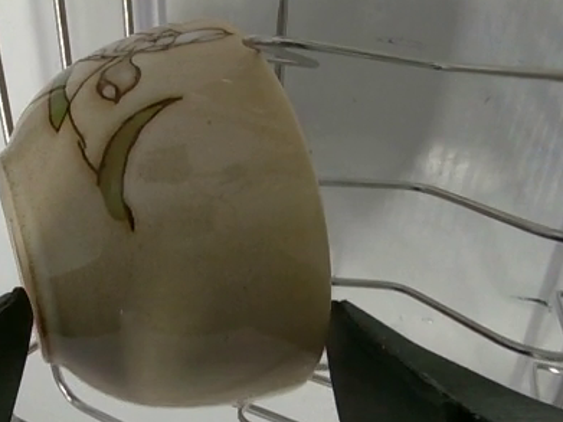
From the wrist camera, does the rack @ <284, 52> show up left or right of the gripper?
right
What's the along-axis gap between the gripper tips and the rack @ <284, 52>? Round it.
11 centimetres
